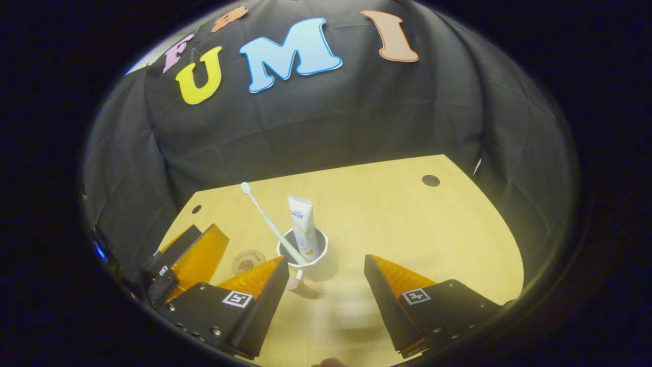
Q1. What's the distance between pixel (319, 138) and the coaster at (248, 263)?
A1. 488 millimetres.

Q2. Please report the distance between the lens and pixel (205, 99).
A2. 458 millimetres.

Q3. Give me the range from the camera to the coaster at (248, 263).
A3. 293 millimetres.

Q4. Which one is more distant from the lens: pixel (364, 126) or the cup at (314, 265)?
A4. Pixel (364, 126).

